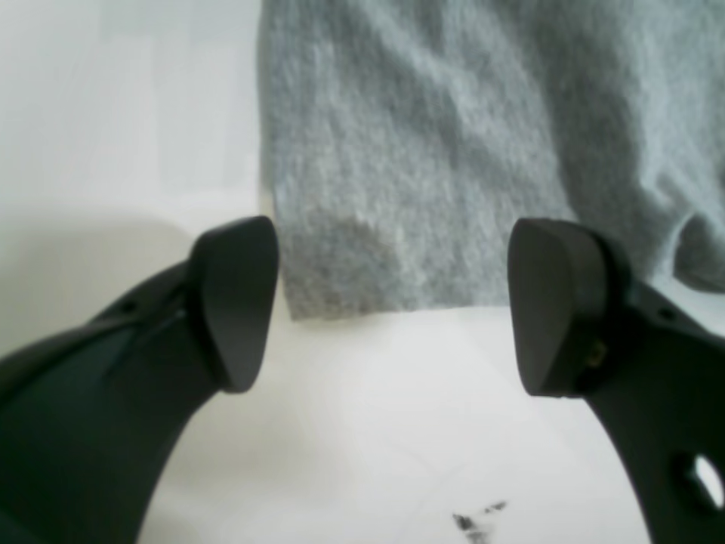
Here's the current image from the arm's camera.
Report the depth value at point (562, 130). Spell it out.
fifteen centimetres

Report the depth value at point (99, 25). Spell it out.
seventeen centimetres

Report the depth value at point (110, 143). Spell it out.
sixteen centimetres

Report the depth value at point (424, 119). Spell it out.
sixteen centimetres

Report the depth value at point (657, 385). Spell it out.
six centimetres

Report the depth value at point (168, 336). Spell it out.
seven centimetres

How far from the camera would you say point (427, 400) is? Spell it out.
fourteen centimetres

